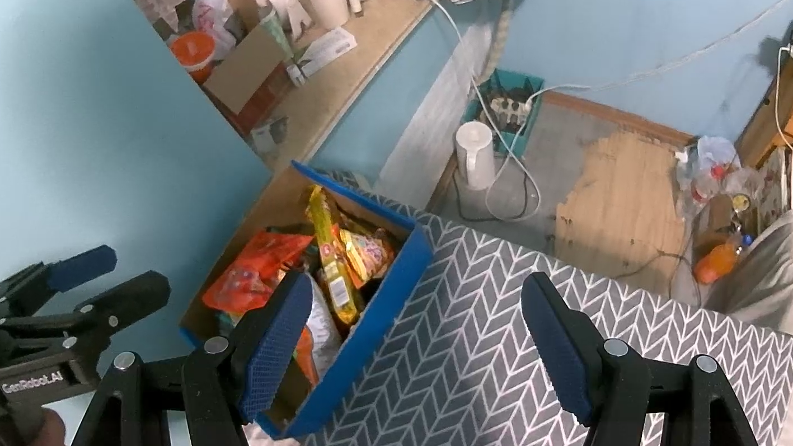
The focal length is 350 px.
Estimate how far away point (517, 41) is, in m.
1.245
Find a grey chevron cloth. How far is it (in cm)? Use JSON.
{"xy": [454, 426], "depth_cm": 34.5}
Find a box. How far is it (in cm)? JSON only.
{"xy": [280, 206], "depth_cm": 47.0}
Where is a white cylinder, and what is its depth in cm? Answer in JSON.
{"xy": [473, 138], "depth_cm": 110.6}
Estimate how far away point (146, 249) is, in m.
0.366
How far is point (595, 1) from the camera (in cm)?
92.7
